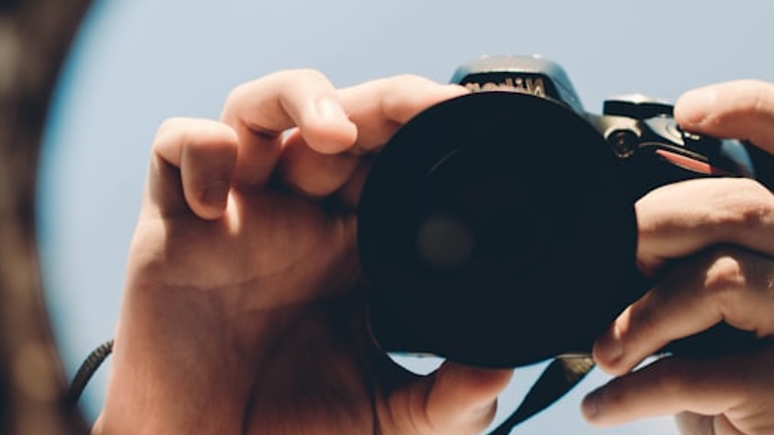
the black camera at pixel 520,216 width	11.2 centimeters
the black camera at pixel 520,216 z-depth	28.1 centimeters
